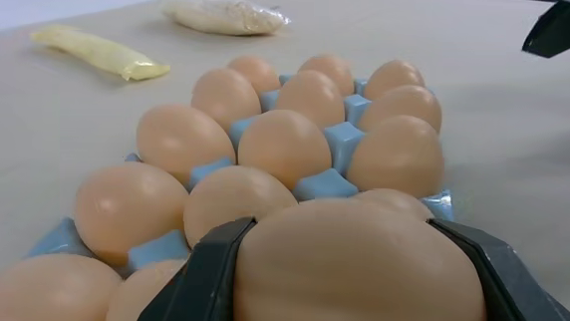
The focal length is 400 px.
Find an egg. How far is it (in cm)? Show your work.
Location: (360, 309)
Opposite edges: (234, 310), (484, 310)
Apparent size = 484 - 234 = 250 px
Physical size ≈ 4.4 cm
Distance from the camera = focal length · physical size / apparent size = 400 · 4.4 / 250 = 7.0 cm
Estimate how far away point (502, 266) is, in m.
0.071
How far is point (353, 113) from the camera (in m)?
0.232
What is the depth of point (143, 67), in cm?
35.8
